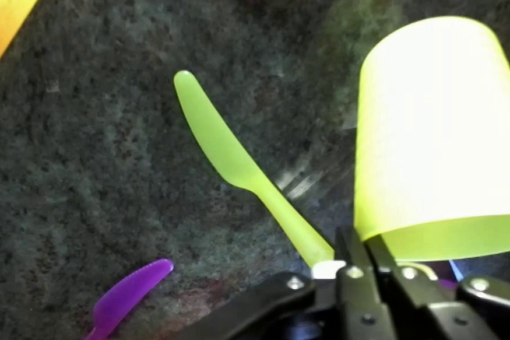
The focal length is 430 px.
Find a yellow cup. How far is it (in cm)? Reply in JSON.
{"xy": [443, 135], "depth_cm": 13.9}
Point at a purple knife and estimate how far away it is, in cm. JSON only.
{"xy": [105, 326], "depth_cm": 32.2}
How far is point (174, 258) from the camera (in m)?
0.295
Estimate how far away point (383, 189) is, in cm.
14.7
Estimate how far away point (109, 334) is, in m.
0.328
